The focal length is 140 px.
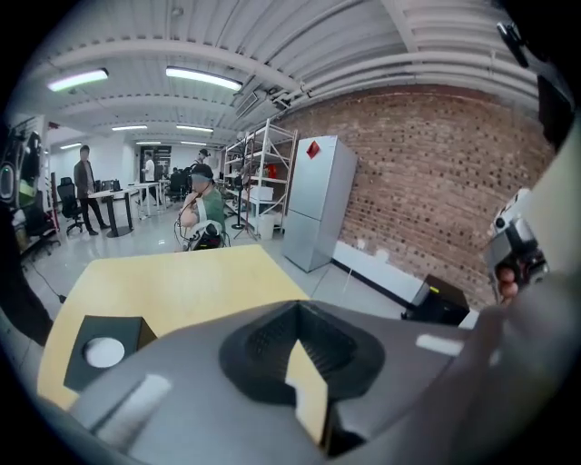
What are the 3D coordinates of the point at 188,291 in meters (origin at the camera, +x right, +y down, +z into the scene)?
(-0.249, 0.141, 0.261)

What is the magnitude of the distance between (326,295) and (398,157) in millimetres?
1692

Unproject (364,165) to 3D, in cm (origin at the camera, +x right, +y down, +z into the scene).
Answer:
(86.7, -82.0, 148.5)

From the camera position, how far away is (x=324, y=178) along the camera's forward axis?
4.199 feet

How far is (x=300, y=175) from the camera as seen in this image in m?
1.50

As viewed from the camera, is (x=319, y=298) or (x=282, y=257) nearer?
(x=319, y=298)

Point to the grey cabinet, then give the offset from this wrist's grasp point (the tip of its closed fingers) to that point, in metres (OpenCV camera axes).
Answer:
(318, 203), offset (0.239, -0.343, 1.265)

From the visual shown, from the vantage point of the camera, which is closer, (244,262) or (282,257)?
(244,262)

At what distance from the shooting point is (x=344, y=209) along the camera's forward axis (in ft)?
5.53

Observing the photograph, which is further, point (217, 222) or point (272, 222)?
point (272, 222)

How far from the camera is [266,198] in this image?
2.44 metres

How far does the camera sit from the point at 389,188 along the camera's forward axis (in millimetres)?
1306

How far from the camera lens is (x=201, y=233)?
1.00 meters

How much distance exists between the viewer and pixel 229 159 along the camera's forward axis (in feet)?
13.69

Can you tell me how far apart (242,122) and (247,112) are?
1.39m

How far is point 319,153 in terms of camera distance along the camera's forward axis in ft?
4.19

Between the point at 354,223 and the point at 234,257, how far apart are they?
1.61m

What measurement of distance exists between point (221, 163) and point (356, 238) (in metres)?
6.35
